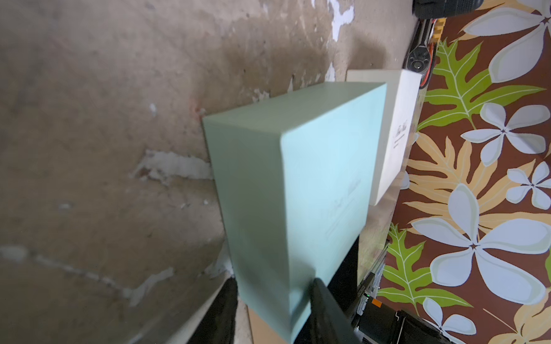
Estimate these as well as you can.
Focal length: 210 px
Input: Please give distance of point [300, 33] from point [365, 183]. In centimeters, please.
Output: around 8 centimeters
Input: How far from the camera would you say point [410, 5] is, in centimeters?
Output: around 24 centimeters
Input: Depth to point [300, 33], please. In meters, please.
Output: around 0.10 meters
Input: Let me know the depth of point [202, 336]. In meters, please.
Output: around 0.06 meters
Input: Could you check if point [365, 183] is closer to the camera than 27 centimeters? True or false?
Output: true
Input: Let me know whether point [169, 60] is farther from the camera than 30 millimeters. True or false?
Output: true
